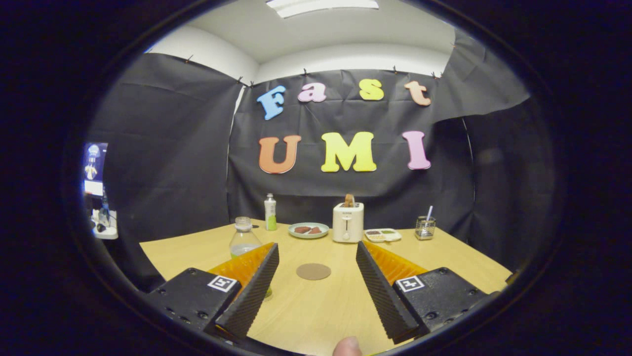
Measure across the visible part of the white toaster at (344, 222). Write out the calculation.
Real size: about 12.5 cm
Endpoints: (332, 222), (363, 223)
Apparent size = sqrt((363 - 332)^2 + (223 - 222)^2) = 31 px
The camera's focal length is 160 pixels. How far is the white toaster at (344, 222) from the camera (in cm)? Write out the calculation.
Distance = focal length * real size / apparent size = 160 * 12.5 / 31 = 64.5 cm
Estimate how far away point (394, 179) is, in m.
0.886
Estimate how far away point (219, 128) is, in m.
0.981
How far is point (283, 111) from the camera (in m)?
1.099
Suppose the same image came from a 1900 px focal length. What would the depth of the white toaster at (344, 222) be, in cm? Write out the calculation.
Distance = focal length * real size / apparent size = 1900 * 12.5 / 31 = 766.1 cm
